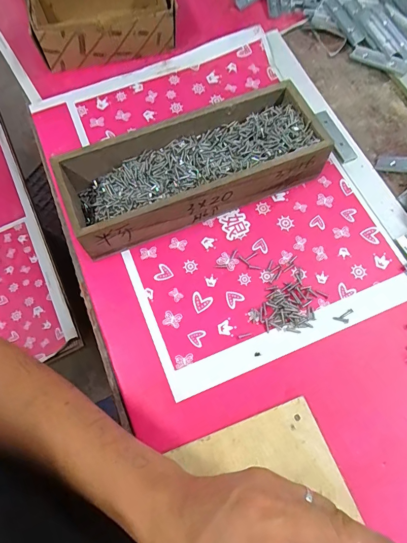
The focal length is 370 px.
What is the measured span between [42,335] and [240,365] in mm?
413

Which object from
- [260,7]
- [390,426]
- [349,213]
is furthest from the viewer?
[260,7]

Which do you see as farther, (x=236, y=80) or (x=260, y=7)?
(x=260, y=7)

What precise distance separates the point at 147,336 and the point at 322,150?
10.54 inches

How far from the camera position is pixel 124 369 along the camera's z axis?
36.8 centimetres

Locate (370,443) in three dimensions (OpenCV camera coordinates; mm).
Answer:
(154, 158, 338)

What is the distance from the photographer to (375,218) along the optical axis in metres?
0.42

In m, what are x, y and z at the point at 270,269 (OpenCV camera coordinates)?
(0.073, -0.002, 0.400)

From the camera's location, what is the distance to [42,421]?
26.4 centimetres

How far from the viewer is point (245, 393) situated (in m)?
0.35

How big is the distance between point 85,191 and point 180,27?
1.047 ft

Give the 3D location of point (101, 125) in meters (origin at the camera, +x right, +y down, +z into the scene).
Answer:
(-0.132, -0.189, 0.477)

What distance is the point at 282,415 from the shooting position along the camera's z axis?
0.34m

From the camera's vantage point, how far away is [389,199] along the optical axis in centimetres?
43.3

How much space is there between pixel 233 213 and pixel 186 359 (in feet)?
0.57

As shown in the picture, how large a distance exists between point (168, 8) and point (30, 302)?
510mm

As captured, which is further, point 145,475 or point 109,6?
point 109,6

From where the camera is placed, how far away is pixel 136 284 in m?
0.40

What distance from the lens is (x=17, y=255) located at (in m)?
0.71

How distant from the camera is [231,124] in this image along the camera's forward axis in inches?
16.65

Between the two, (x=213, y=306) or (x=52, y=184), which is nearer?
(x=213, y=306)

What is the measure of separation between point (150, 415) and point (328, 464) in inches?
6.46

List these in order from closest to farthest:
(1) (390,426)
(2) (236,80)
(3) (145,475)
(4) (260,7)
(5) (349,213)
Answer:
(3) (145,475) → (1) (390,426) → (5) (349,213) → (2) (236,80) → (4) (260,7)
